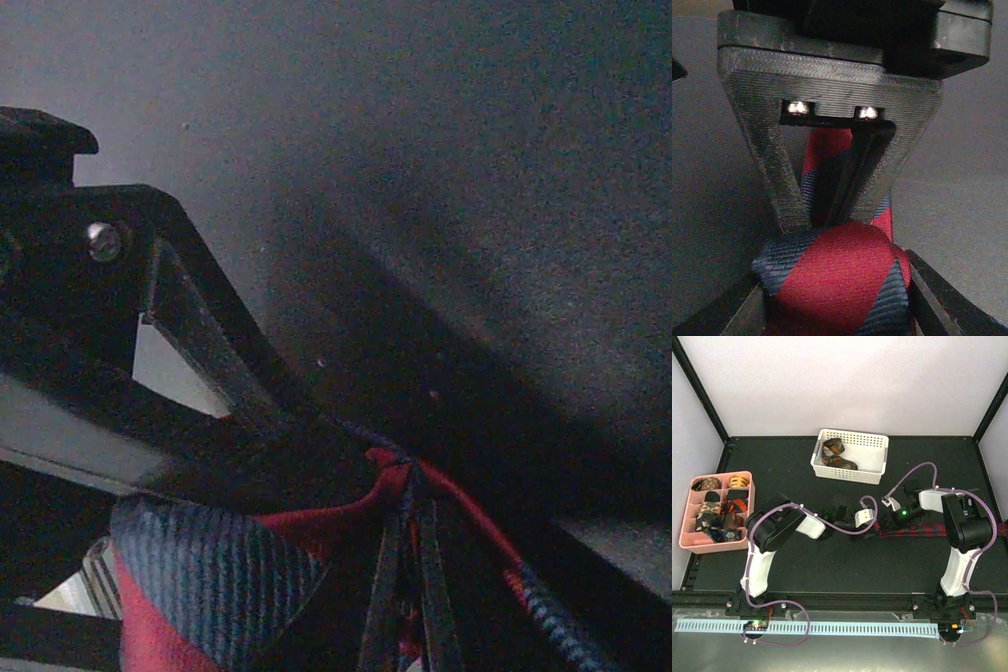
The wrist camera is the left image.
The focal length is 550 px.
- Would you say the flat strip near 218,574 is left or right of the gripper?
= left
